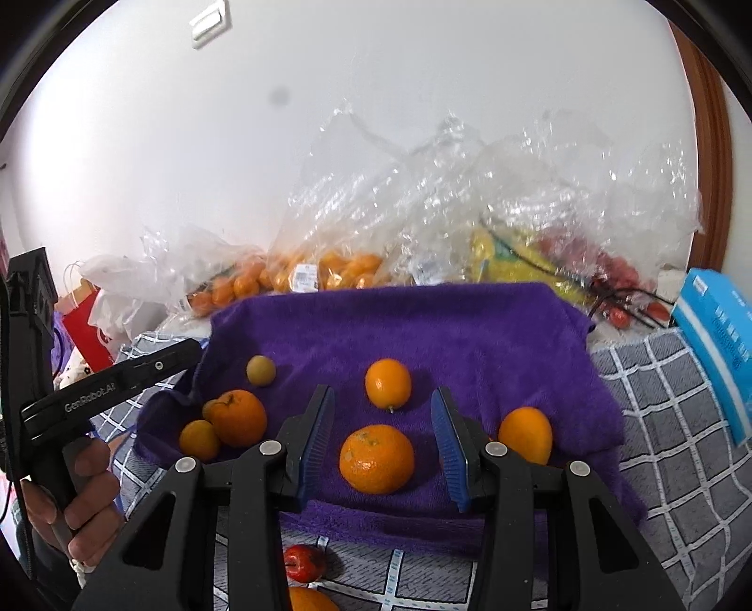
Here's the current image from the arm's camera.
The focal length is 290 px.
Input: Not the length, the width: how wide is the smaller orange seen at column 388, row 383?
Output: 1.3 inches
Input: Distance between the large orange seen at column 376, row 458 and the small red fruit seen at column 306, row 562 please
Output: 2.8 inches
Input: distance from camera to the purple towel seen at column 423, row 329?
Output: 10.3 inches
